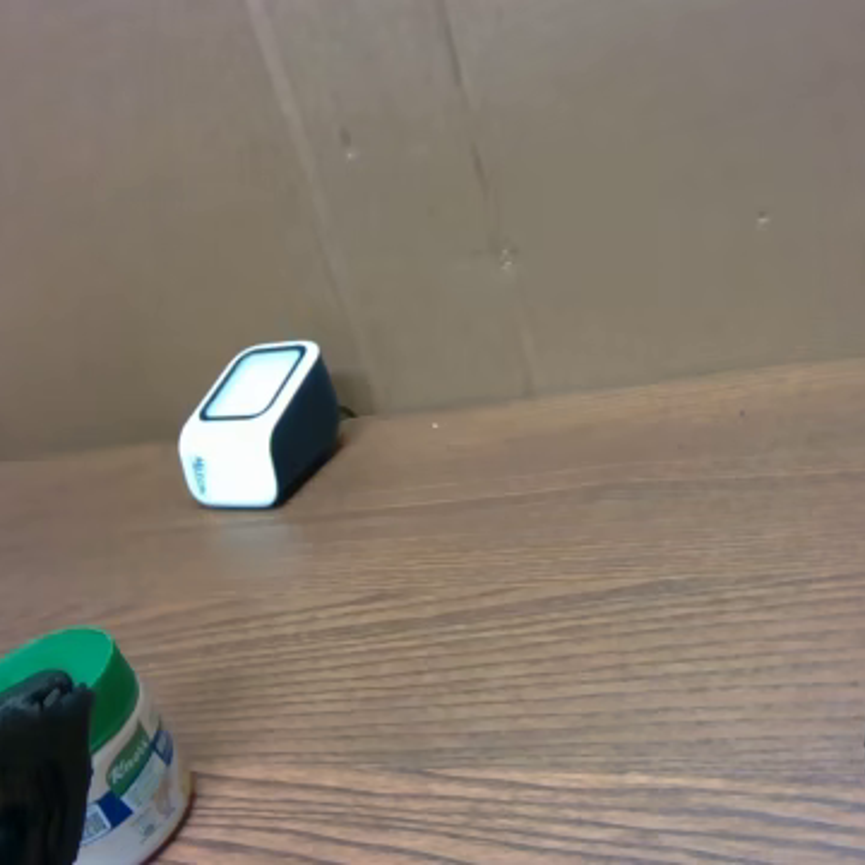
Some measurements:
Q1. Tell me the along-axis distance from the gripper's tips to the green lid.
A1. ~0.177m.

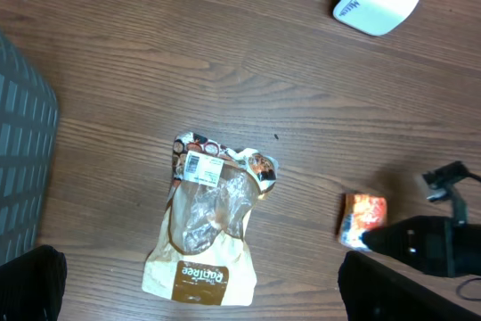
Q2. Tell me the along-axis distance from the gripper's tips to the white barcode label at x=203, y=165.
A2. ~0.267m.

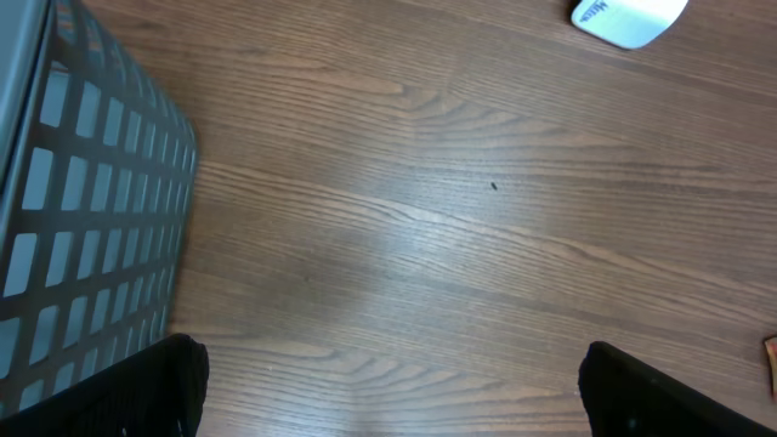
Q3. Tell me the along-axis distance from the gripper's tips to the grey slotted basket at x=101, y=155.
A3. ~0.133m.

